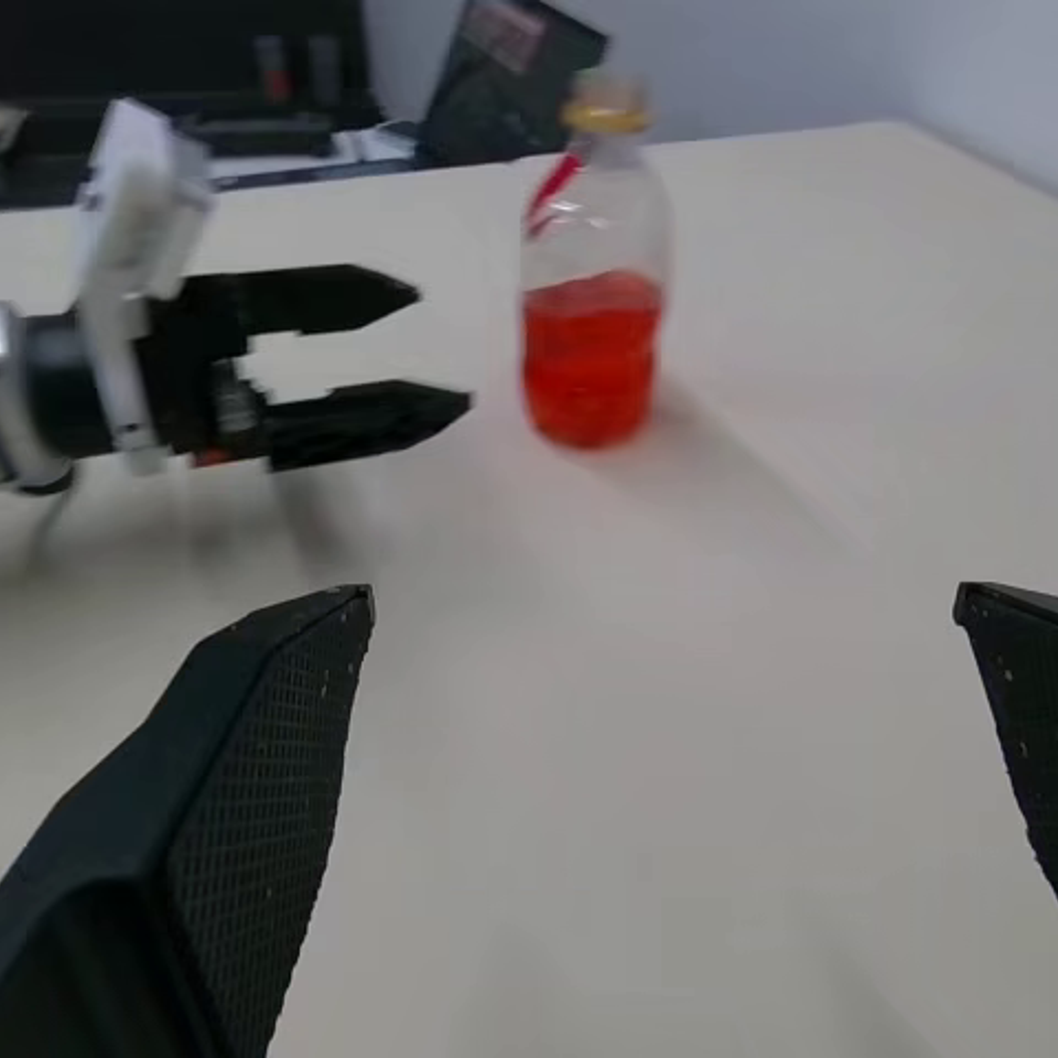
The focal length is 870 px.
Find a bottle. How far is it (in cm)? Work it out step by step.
Pixel: (596, 265)
Edges: (596, 69), (596, 448)
Apparent size = 448 - 69 = 379 px
True size ≈ 16.0 cm
Depth = focal length · true size / apparent size = 870 · 16.0 / 379 = 36.7 cm
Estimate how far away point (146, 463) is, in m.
0.305
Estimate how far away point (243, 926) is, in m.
0.066
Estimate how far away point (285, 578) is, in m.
0.340
